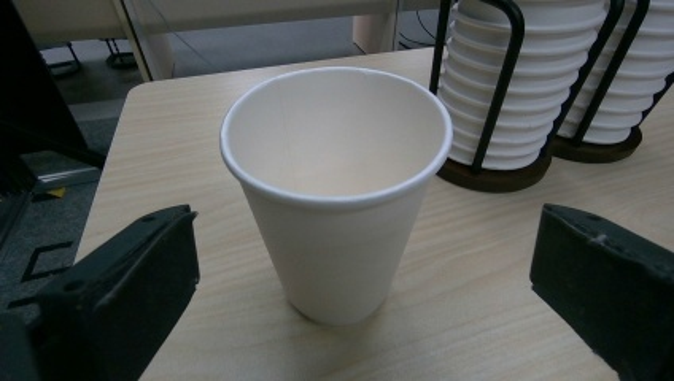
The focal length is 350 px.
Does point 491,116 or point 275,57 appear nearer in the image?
point 491,116

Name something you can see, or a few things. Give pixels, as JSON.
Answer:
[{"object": "cup", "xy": [337, 191]}]

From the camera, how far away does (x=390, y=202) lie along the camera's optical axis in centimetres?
10.4

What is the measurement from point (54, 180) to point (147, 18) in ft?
2.344

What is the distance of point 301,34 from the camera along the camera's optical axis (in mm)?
2172

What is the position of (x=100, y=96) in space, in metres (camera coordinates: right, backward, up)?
(-0.999, -1.447, 0.402)

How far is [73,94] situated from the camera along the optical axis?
1.451m

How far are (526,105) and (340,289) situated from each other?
17.0 cm

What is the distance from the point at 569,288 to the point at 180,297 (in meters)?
0.087

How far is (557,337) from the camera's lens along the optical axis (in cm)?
17.3

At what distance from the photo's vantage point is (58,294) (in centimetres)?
5.4

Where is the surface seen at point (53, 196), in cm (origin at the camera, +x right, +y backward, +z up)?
(-86.3, -103.9, -1.6)

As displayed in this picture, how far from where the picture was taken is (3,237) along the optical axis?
887 mm

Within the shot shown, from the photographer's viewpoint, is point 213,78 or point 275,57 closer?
point 213,78

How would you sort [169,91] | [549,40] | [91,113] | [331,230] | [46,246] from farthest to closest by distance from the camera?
[91,113] > [46,246] > [169,91] > [549,40] > [331,230]

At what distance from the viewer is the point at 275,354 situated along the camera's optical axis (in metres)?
0.162

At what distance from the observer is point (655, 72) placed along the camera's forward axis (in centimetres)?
24.1

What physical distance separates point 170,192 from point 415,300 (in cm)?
17.7
